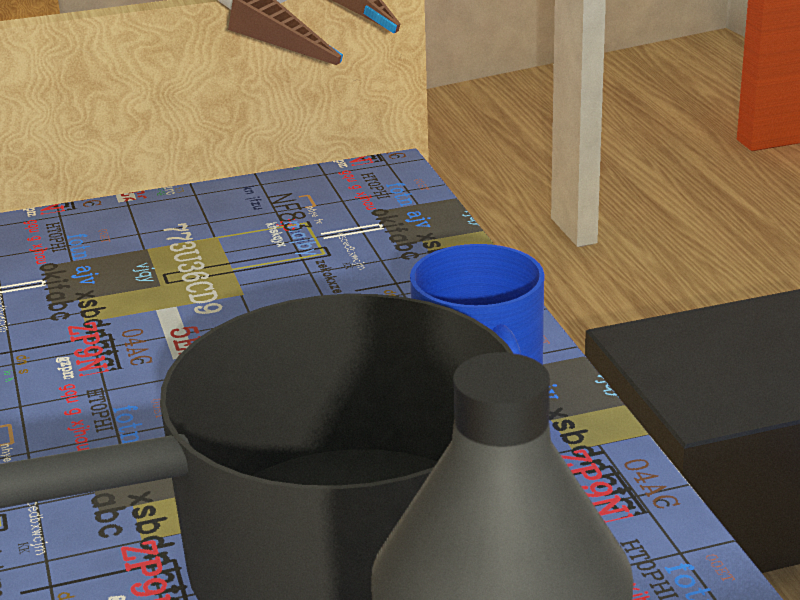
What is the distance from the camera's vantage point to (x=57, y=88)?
4.201 ft

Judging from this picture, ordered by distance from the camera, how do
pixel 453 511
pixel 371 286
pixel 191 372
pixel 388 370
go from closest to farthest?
pixel 453 511 → pixel 191 372 → pixel 388 370 → pixel 371 286

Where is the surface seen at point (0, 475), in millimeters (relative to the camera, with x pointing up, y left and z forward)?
(-86, 196, 750)

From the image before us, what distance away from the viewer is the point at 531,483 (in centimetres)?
47.7

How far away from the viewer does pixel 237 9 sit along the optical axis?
3.881 feet

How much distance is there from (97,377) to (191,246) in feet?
0.67

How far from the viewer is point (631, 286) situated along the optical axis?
9.452ft

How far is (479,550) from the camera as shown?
477 millimetres

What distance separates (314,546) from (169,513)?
0.18 m

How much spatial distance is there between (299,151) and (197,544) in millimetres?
606

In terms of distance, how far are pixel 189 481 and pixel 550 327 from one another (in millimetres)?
388

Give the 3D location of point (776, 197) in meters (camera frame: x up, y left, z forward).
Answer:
(0.214, -0.787, 3.194)

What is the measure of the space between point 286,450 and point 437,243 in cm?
32.1

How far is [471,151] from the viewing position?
345.3 cm

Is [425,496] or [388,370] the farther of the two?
[388,370]

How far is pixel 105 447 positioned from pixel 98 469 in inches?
0.58

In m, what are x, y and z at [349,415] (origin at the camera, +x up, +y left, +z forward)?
(-0.073, 0.032, 0.969)

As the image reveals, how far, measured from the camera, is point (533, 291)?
964 mm

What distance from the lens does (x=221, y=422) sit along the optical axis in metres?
0.92

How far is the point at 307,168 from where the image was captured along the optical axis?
1.38 meters

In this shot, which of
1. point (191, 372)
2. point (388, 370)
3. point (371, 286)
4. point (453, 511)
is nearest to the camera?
point (453, 511)

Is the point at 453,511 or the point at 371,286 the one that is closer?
the point at 453,511
